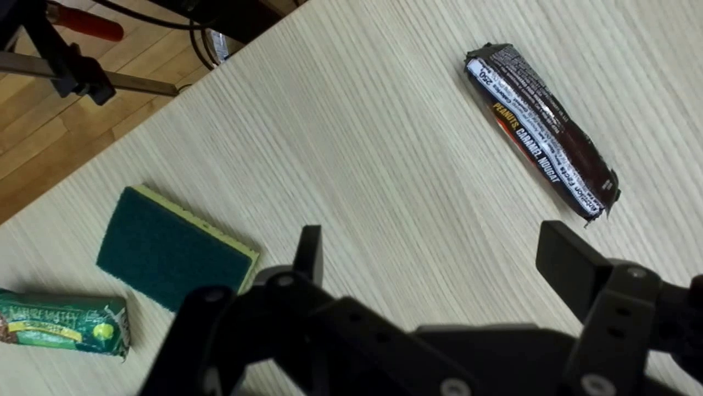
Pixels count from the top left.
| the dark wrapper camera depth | 0.230 metres |
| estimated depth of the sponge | 0.293 metres |
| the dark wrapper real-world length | 0.123 metres |
